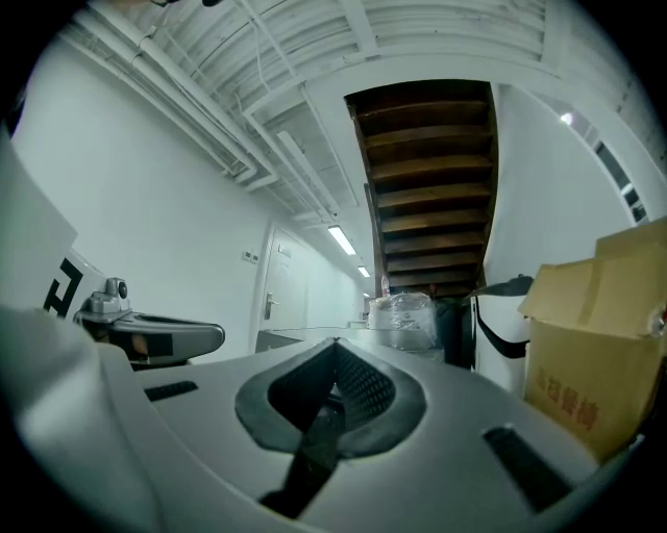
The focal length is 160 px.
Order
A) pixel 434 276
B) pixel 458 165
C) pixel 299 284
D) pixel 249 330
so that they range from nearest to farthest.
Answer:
pixel 458 165 → pixel 249 330 → pixel 434 276 → pixel 299 284

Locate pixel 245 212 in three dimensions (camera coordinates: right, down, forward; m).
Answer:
(-1.019, -0.592, 1.599)

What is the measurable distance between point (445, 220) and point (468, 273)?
36.51 inches

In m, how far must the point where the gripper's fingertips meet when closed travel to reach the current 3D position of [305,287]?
2.574

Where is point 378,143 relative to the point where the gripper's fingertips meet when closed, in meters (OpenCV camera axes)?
(0.376, -1.076, 0.991)

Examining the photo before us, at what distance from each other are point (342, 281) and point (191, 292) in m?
3.576

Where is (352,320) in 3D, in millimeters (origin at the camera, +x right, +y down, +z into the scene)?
(570, 1772, 4827)

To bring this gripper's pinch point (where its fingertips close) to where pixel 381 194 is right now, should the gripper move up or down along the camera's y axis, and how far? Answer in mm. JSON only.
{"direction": "up", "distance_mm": 762}

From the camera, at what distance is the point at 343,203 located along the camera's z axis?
2251 millimetres

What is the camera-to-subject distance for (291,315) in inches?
85.87

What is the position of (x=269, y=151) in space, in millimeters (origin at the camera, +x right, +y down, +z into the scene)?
(-717, -1243, 1425)

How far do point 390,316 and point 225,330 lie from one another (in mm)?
1482

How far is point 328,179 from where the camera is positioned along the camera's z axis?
1898 millimetres

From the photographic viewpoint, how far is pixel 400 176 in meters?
1.233

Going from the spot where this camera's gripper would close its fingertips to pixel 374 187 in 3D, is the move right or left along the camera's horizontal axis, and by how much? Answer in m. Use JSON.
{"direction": "right", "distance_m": 0.385}

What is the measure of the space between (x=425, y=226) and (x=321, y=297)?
228.7 cm

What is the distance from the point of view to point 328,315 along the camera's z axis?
3.303 m

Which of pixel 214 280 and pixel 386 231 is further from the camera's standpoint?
pixel 386 231

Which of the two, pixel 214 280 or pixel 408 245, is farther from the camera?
pixel 408 245

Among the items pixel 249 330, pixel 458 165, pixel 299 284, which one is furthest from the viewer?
pixel 299 284

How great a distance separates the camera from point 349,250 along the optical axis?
10.754 feet

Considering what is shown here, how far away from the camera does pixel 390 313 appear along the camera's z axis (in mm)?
1142

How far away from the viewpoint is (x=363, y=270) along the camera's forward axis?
468.5 cm

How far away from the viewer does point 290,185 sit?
6.160 ft

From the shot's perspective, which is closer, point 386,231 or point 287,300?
point 386,231

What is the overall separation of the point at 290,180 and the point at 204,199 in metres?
1.060

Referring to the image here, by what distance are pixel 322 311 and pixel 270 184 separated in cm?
243.5
